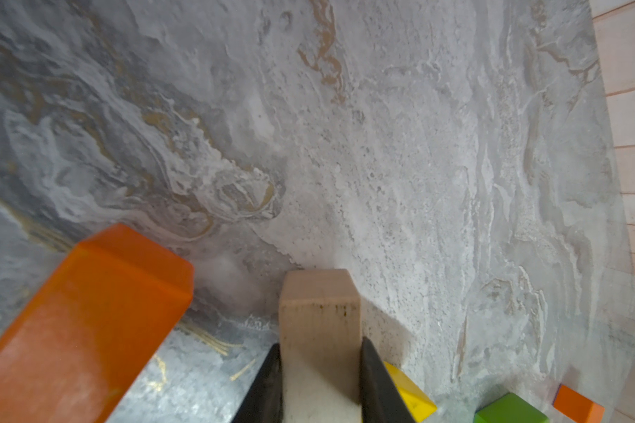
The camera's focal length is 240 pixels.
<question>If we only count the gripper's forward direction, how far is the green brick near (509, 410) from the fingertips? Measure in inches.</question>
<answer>2.0 inches ahead.</answer>
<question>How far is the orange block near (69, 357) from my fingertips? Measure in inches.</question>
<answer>Close to 2.9 inches.</answer>
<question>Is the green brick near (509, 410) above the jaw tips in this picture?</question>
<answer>No.</answer>
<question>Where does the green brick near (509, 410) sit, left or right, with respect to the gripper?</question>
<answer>The green brick near (509, 410)? right.</answer>
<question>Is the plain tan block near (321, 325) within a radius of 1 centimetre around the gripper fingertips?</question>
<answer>no</answer>
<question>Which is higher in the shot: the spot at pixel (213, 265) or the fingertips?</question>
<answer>The spot at pixel (213, 265) is higher in the shot.</answer>
